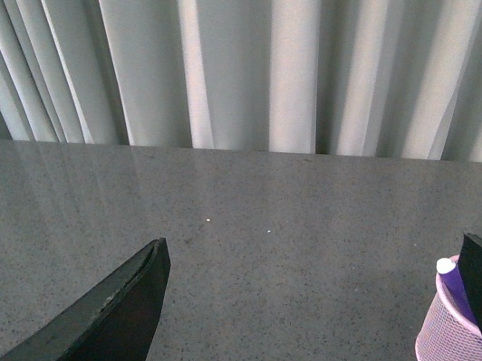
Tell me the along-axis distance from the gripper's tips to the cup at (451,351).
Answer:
Approx. 9.8 cm
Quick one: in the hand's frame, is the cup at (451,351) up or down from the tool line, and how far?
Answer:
19.5 cm down
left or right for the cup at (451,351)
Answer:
Right
